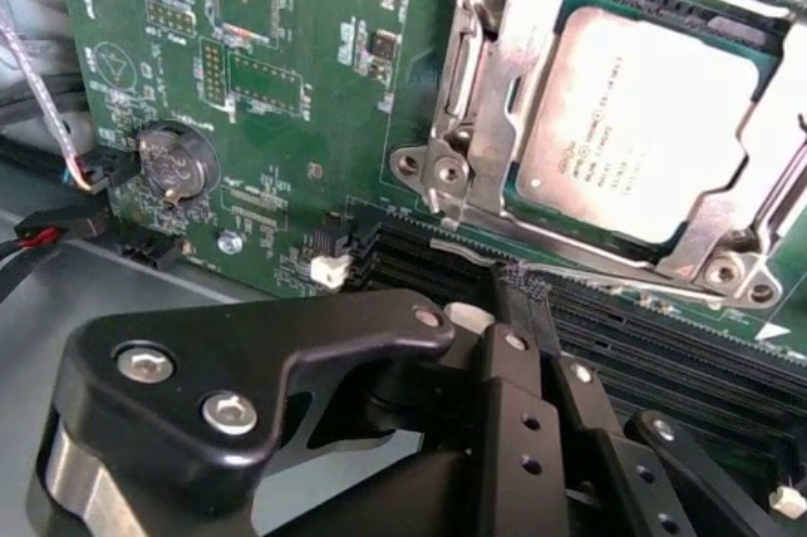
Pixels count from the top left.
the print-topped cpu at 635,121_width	4.3 centimetres
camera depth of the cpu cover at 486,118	13.0 centimetres
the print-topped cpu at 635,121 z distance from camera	12.1 centimetres
